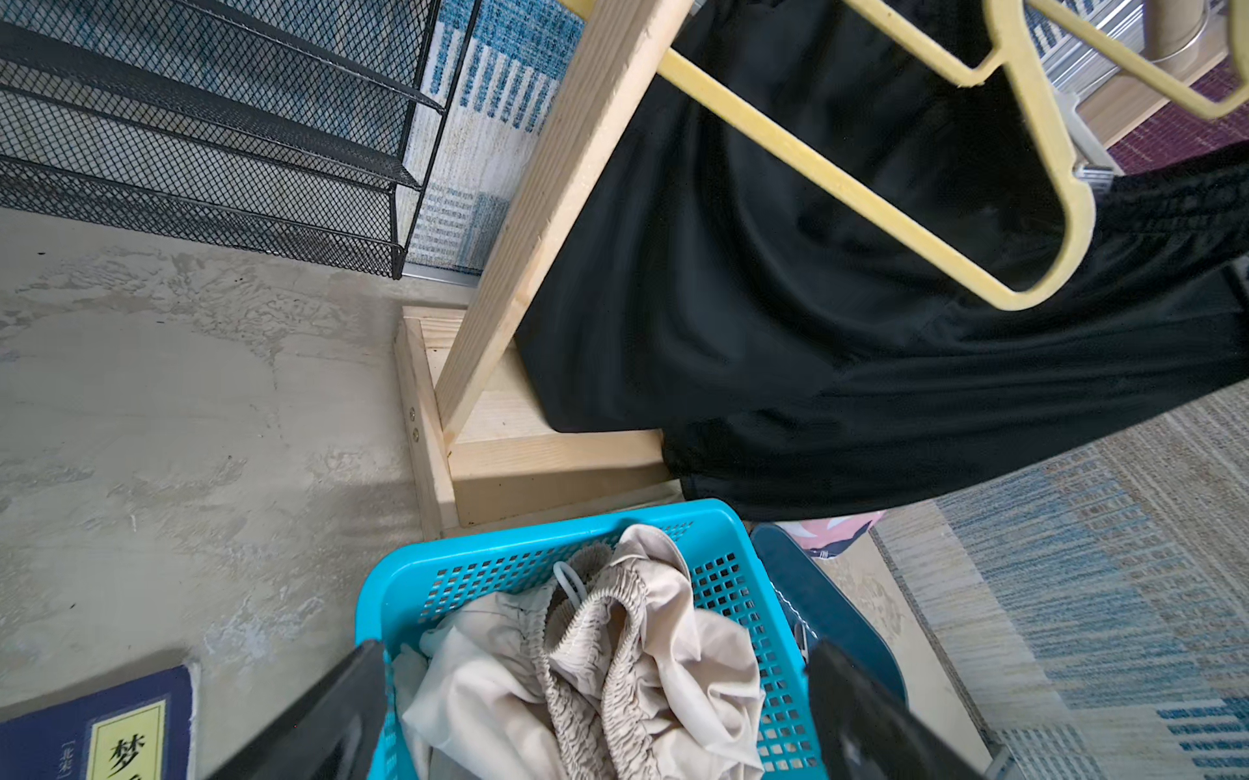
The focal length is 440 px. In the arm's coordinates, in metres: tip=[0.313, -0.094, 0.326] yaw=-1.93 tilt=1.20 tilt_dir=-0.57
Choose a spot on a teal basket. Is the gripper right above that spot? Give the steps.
Teal basket: at (427, 578)
Where the gripper would land: (391, 713)
Gap right in the image ≈ -0.009 m (as if seen from straight overhead; perspective puts the point's pixel right of the landing spot)
Gap up in the image ≈ 0.063 m
Image right, in the arm's axes = (cos(yaw), sin(yaw)) = (cos(-1.93), sin(-1.93)) = (-0.352, -0.936)
Image up, in the arm's axes = (-sin(yaw), cos(yaw)) = (0.936, -0.352)
Move = gap right · image right + gap up · image up = -0.009 · (-0.352, -0.936) + 0.063 · (0.936, -0.352) = (0.062, -0.014) m
New position = tip + move = (0.313, -0.094) + (0.062, -0.014) = (0.375, -0.108) m
Length of the move = √(0.062² + (-0.014)²) = 0.064 m
Lined up (within 0.02 m)? 0.064 ≥ 0.02, so no
